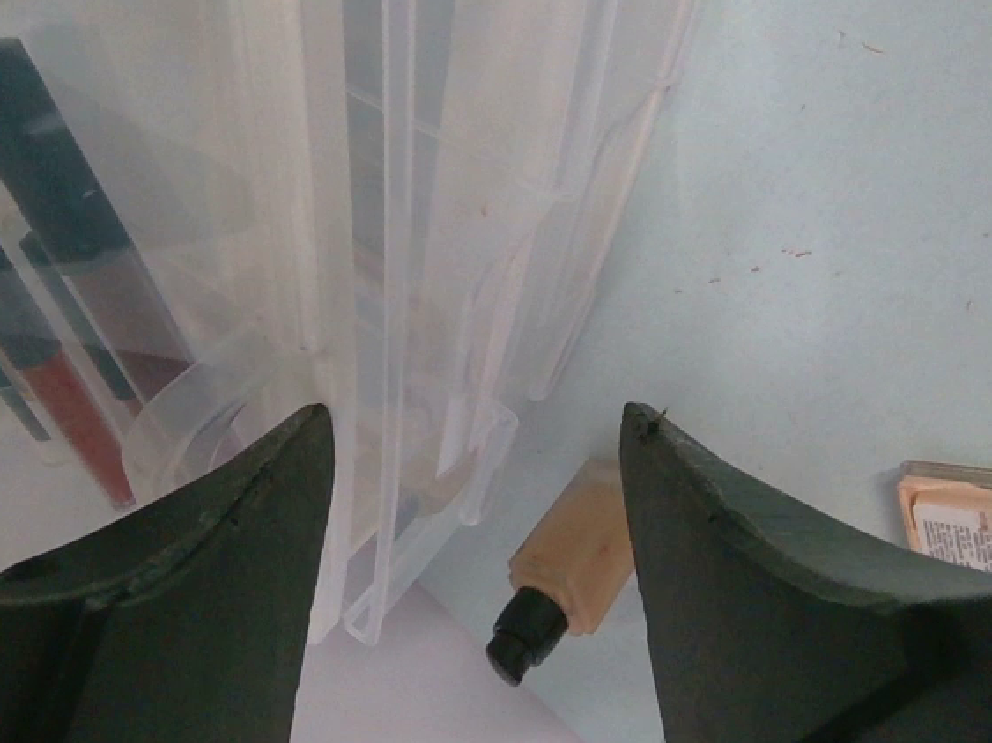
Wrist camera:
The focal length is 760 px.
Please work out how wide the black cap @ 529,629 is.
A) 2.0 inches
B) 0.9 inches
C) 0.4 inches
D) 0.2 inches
B)

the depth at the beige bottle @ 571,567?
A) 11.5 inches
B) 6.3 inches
A)

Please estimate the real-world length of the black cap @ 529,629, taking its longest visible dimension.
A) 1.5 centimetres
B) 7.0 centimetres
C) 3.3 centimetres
C)

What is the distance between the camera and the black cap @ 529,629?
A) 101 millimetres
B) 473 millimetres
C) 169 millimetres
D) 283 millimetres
D)

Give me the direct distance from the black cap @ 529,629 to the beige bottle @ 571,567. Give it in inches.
1.1 inches

